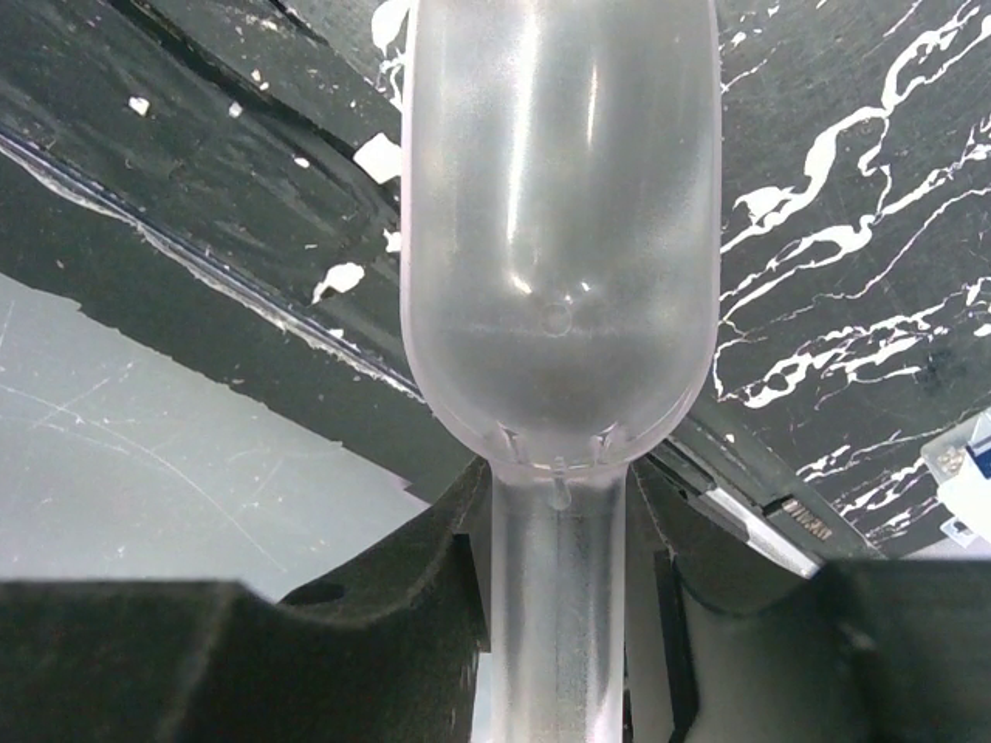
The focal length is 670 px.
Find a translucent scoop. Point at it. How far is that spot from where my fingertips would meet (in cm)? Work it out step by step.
Where the fingertips would meet: pixel (562, 464), depth ~ 14.9 cm
Translucent scoop: pixel (562, 189), depth ~ 12.6 cm
Forward = object depth - fingertip depth = 12.6 - 14.9 = -2.3 cm
Right of the fingertips ~ 0.0 cm
Down from the fingertips ~ -5.5 cm
Total distance = sqrt(forward**2 + right**2 + down**2) = sqrt((-2.3)**2 + 0.0**2 + (-5.5)**2) = 6.0 cm
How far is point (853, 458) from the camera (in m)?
0.428
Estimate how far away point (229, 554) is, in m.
0.408
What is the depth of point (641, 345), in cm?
12.2
